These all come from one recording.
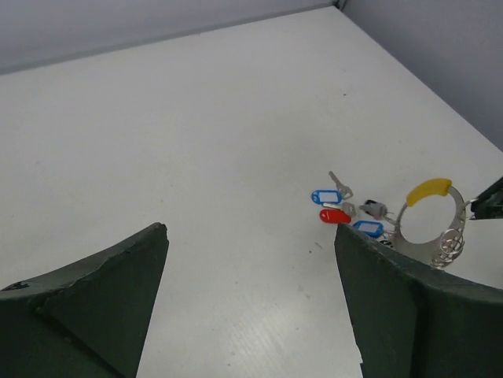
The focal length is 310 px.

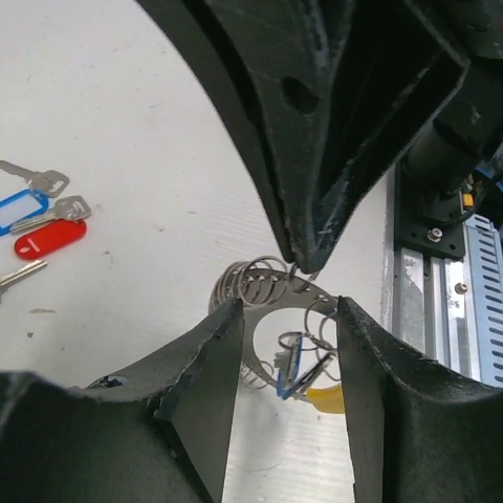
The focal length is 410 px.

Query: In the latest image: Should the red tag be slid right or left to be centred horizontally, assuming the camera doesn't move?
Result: right
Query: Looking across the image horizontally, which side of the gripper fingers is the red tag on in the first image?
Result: right
